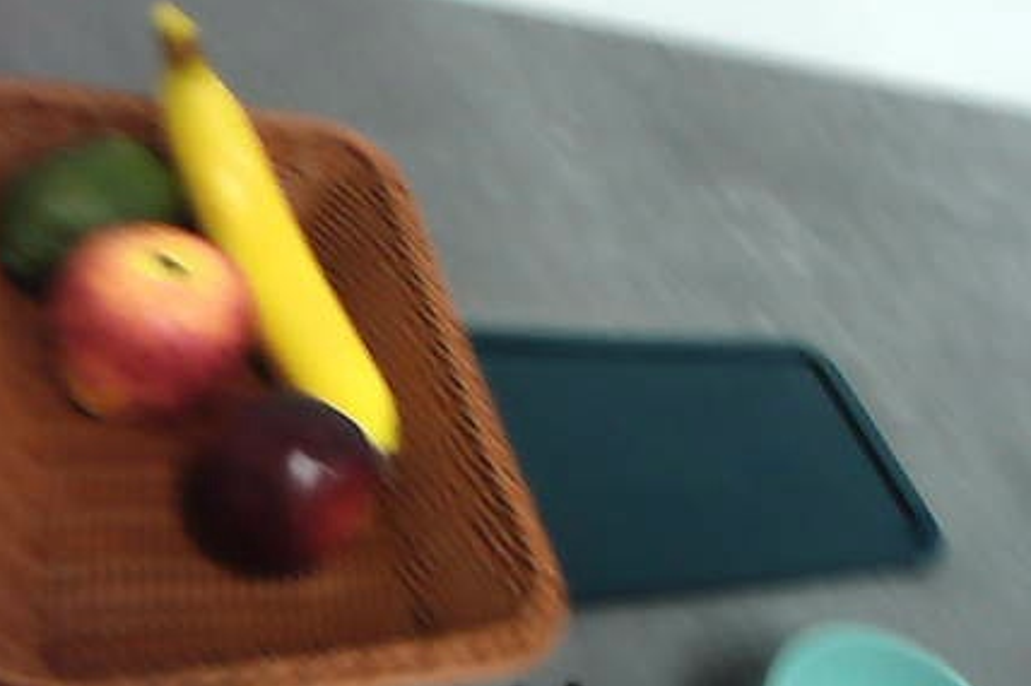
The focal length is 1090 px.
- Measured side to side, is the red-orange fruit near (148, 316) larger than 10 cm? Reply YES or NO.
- NO.
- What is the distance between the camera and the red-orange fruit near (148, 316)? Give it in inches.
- Somewhere near 14.8 in.
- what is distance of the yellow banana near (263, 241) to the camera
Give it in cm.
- Close to 44.1 cm.
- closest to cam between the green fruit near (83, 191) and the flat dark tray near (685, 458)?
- Going with the green fruit.
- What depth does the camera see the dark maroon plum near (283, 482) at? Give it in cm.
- Estimated at 36.3 cm.
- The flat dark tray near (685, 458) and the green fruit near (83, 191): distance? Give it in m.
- About 0.298 m, straight-line.
